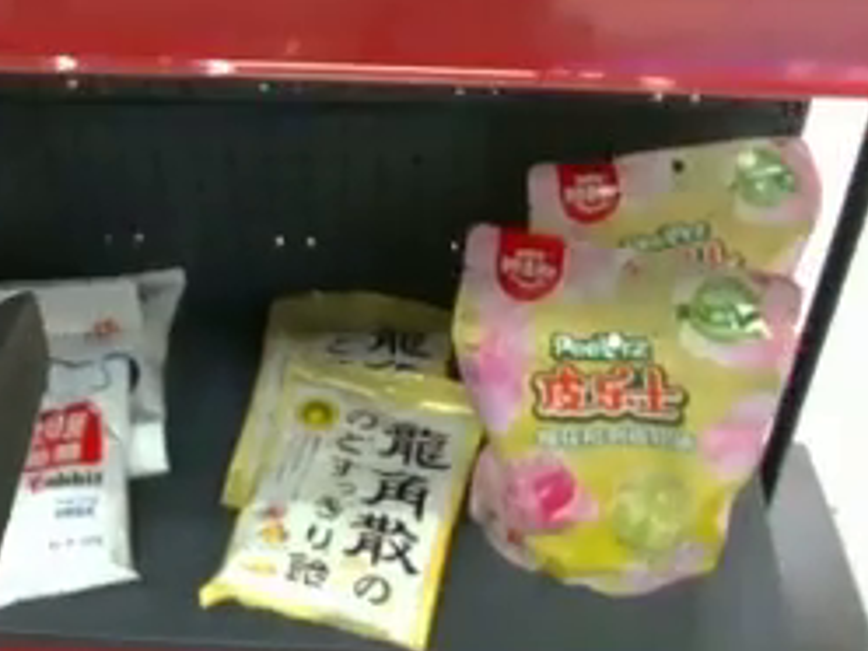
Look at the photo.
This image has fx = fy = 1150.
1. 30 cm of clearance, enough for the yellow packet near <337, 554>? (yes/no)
yes
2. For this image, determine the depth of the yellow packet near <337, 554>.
66.6 cm
